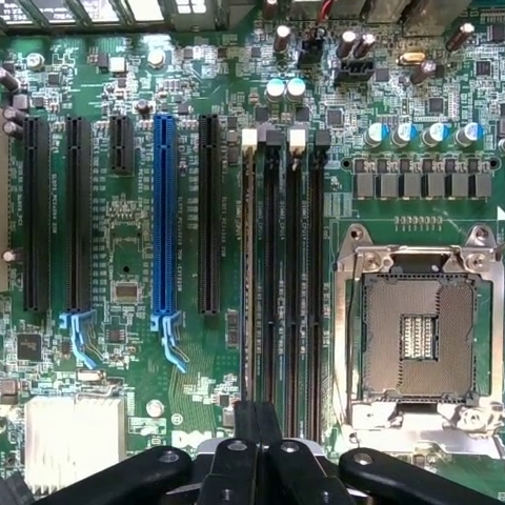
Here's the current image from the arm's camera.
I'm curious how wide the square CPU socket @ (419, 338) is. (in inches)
1.9 inches.

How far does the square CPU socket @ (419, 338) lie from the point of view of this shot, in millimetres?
189 millimetres.

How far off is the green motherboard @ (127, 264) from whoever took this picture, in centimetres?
19.7 centimetres.

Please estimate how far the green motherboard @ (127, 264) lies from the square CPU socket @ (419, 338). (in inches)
5.5 inches.

